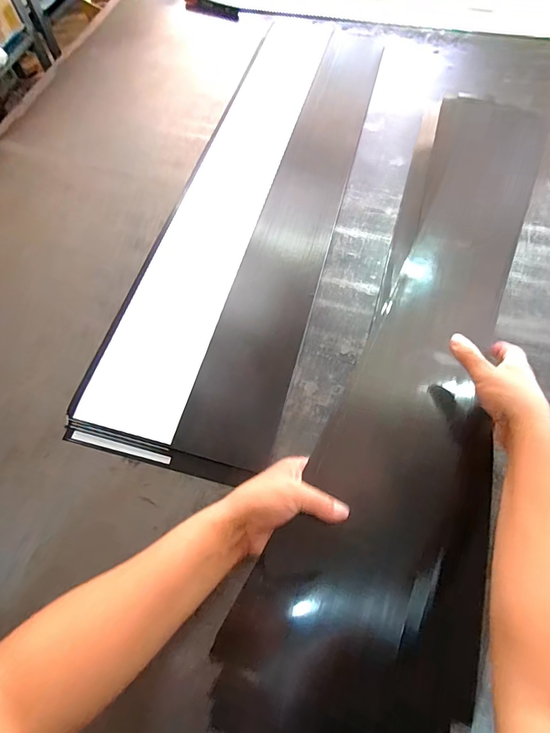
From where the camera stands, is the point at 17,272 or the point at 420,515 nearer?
the point at 420,515

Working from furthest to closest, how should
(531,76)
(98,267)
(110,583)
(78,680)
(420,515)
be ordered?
1. (531,76)
2. (98,267)
3. (420,515)
4. (110,583)
5. (78,680)

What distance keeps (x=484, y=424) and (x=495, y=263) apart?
0.261m

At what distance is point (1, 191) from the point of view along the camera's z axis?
641 mm

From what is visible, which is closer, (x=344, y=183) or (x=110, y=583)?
(x=110, y=583)

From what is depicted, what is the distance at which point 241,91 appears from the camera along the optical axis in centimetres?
74.1

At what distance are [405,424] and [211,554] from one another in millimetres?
225

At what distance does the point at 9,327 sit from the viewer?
560mm

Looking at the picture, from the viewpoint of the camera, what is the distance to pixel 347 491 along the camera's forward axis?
1.325 feet

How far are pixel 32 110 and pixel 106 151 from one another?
0.178 metres

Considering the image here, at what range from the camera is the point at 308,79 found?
0.760 metres

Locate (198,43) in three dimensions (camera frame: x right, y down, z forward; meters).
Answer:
(-0.152, -0.642, 0.817)

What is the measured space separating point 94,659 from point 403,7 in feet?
4.051

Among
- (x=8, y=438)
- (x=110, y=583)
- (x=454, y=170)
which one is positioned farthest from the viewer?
(x=454, y=170)

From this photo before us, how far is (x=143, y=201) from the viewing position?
641mm

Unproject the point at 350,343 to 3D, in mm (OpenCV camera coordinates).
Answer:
(96, -29, 523)

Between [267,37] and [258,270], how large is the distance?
0.588m

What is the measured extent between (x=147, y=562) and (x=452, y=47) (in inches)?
40.16

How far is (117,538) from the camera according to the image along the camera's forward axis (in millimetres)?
421

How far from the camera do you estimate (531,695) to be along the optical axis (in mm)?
227

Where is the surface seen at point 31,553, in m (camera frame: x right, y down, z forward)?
(-0.253, 0.194, 0.429)

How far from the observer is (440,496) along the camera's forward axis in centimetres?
39.1

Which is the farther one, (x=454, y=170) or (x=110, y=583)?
(x=454, y=170)
